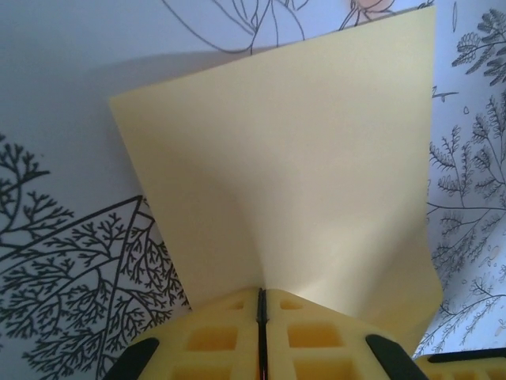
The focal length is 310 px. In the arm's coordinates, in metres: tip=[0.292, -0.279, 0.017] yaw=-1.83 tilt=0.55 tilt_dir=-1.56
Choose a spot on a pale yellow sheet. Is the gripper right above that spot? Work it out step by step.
Pale yellow sheet: at (280, 160)
Where the gripper would land: (260, 301)
Offset right in the picture ≈ 0.006 m
Offset up in the picture ≈ 0.043 m
Picture right, in the arm's axes = (cos(yaw), sin(yaw)) = (cos(-1.83), sin(-1.83)) = (-0.256, -0.967)
Picture up, in the arm's axes = (-sin(yaw), cos(yaw)) = (0.967, -0.256)
Move = offset right × picture right + offset up × picture up = 0.006 × (-0.256, -0.967) + 0.043 × (0.967, -0.256) = (0.040, -0.017) m
New position = tip + move = (0.292, -0.279) + (0.040, -0.017) = (0.332, -0.296) m
Distance to move = √(0.040² + (-0.017)²) = 0.043 m
Lined up (within 0.02 m)? 0.043 ≥ 0.02, so no
